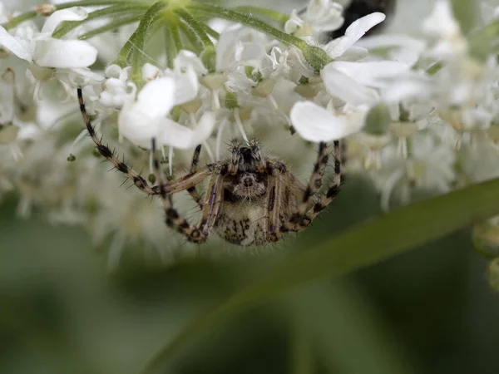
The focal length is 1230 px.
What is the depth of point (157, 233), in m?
0.103
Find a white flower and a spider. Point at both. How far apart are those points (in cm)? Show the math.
White flower: at (155, 120), depth ≈ 6.7 cm
Spider: at (237, 193), depth ≈ 8.2 cm
Offset in the image plane ≈ 0.6 cm
Depth offset = 8.2 − 6.7 = 1.5 cm
Straight-line distance = √(offset in the image plane² + depth offset²) = √(0.6² + 1.5²) = 1.6 cm
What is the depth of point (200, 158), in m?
0.083
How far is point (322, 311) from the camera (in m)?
0.107
